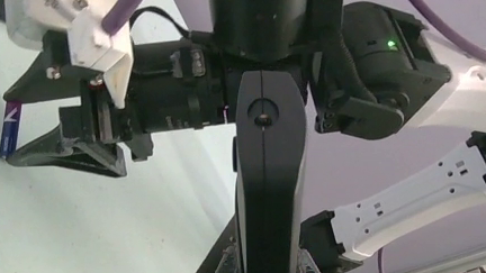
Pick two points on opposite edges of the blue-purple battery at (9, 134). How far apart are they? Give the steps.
Actual size ≈ 4.1 cm
Edge pixels: (6, 158), (14, 101)
Size in the image = √((14 - 6)² + (158 - 101)²) = 58 px
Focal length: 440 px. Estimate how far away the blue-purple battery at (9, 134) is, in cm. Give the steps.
Distance from the camera = focal length · actual size / size in the image = 440 · 4.1 / 58 = 31.1 cm
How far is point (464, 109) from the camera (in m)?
0.322
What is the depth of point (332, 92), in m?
0.265
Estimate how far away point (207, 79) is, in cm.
26.7
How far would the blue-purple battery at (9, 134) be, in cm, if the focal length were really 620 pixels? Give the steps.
Distance from the camera = focal length · actual size / size in the image = 620 · 4.1 / 58 = 43.8 cm
